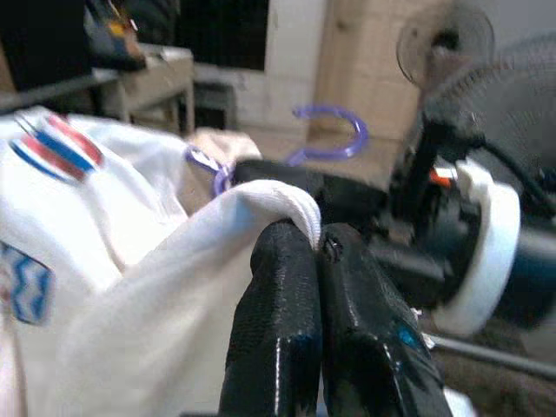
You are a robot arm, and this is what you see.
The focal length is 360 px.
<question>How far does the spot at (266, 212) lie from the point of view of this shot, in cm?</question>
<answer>Looks like 9 cm.</answer>
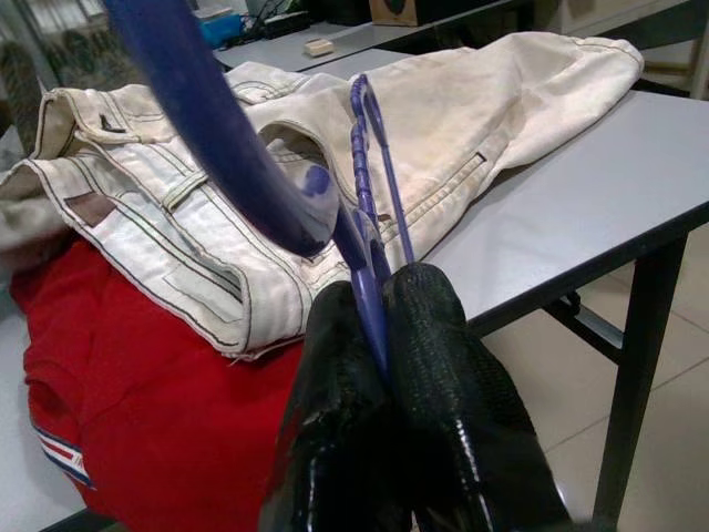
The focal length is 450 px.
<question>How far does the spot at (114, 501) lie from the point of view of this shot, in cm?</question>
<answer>Looks like 16 cm.</answer>
